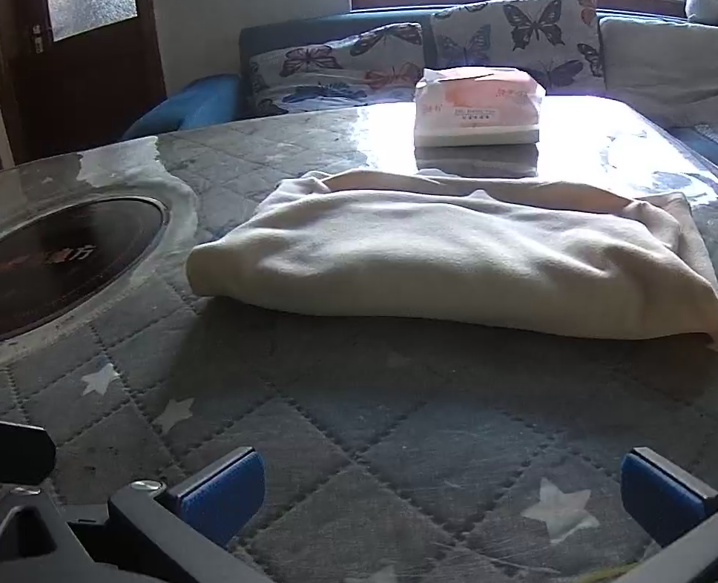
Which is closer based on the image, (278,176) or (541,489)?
(541,489)

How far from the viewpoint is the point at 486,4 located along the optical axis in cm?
172.1

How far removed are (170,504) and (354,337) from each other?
0.180m

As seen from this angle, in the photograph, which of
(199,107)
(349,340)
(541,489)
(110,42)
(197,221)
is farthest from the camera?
(110,42)

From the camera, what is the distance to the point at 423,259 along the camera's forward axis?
0.266 meters

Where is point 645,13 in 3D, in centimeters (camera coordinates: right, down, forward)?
(124.0, -128.9, 202.4)

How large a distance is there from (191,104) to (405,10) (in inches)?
34.94

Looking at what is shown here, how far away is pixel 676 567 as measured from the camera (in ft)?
0.188

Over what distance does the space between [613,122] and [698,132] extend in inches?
55.93

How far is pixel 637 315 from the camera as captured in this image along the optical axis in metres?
0.226

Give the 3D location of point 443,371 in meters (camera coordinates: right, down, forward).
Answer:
(0.037, 0.035, 0.241)

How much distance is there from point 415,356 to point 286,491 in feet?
0.297

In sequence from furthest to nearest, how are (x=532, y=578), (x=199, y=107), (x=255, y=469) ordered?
(x=199, y=107), (x=532, y=578), (x=255, y=469)

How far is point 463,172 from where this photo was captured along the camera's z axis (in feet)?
1.448

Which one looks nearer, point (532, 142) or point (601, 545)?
point (601, 545)

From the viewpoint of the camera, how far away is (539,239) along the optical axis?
281mm

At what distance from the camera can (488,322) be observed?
256 millimetres

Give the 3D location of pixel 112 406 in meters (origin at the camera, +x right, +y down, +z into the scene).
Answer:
(-0.122, 0.054, 0.248)

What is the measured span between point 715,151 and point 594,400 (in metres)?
1.664

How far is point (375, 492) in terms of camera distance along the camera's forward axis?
19.0 cm

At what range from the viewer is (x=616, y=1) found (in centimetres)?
209.2

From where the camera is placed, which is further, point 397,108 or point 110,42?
point 110,42

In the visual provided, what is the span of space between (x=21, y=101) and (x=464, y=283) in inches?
107.12
